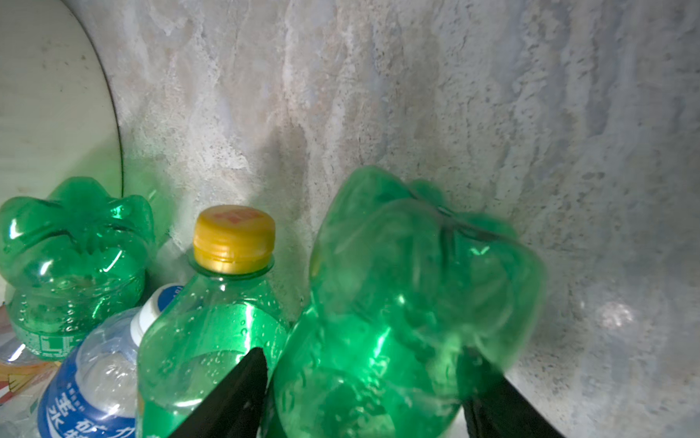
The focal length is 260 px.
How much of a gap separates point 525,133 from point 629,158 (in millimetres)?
29

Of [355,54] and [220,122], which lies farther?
[220,122]

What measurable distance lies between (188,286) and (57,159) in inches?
5.30

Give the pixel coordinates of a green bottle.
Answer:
(401, 305)

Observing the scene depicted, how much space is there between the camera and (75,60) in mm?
173

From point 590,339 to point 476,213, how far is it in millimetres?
55

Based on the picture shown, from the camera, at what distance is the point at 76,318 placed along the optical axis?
158 millimetres

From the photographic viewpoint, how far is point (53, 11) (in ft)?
0.580

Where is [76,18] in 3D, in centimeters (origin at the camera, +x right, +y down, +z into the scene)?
(-19.2, -13.2, 19.0)

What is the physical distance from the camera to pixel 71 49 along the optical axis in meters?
0.174

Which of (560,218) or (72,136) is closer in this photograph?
(560,218)

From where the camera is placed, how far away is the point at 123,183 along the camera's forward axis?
20.0 centimetres

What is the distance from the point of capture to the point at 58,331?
0.522 feet

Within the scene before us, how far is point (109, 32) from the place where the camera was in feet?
0.583

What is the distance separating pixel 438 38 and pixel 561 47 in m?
0.039

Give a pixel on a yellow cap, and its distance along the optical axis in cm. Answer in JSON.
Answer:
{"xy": [233, 240], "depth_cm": 10.0}

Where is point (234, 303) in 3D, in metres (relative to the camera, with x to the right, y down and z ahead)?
(-0.046, 0.031, 0.108)

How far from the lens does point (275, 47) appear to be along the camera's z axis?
0.407 feet

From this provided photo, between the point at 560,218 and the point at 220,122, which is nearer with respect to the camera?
the point at 560,218
